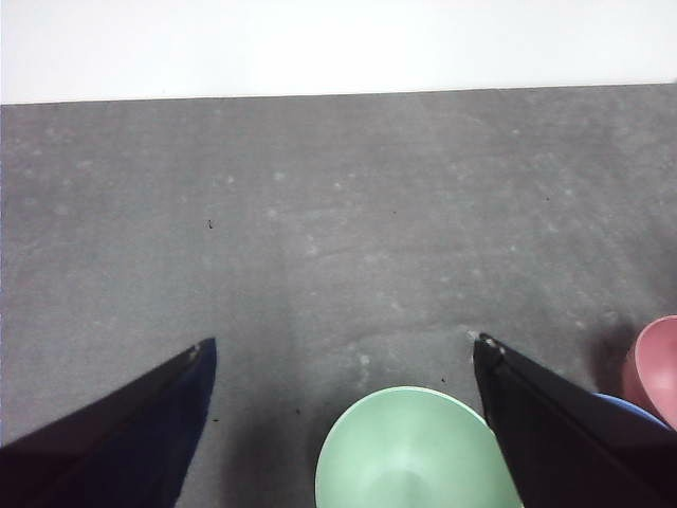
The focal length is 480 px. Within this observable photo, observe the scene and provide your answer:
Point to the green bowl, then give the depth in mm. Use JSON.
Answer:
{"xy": [407, 449], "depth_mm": 415}

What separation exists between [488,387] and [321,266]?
452 millimetres

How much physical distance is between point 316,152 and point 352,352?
0.34 meters

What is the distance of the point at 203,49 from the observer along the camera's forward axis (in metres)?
0.73

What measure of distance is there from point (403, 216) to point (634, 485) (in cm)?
57.6

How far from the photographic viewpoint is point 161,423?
0.10m

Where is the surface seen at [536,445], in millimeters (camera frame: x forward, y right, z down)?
(99, 39, 39)

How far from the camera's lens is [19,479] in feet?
0.20

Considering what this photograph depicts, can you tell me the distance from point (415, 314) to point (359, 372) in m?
0.10

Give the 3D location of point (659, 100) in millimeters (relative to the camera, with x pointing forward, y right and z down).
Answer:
(916, 595, -294)

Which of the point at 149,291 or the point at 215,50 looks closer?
the point at 149,291

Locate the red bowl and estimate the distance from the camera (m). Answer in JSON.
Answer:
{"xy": [658, 360], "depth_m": 0.508}

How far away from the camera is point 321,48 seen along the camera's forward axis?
2.507 feet

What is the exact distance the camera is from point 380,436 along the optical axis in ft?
1.34

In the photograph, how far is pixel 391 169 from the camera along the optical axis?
0.70 m

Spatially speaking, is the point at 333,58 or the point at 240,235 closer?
the point at 240,235

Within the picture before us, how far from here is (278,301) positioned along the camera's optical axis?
0.53m

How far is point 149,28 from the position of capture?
2.265 ft
